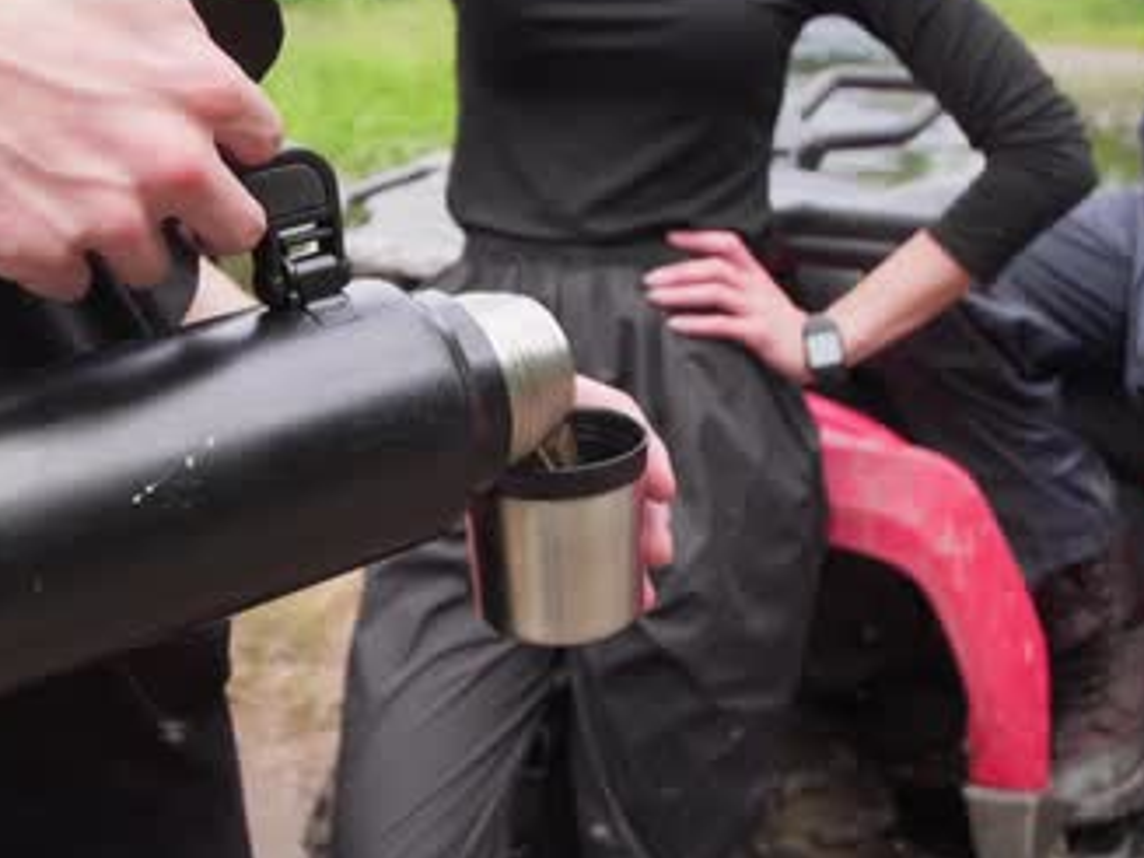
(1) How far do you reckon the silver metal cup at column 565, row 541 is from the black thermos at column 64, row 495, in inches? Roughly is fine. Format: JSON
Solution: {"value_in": 11}
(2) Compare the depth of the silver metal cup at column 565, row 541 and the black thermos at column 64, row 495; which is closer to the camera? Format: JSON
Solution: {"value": "black thermos"}
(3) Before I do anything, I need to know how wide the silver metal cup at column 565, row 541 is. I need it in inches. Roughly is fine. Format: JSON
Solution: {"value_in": 3}
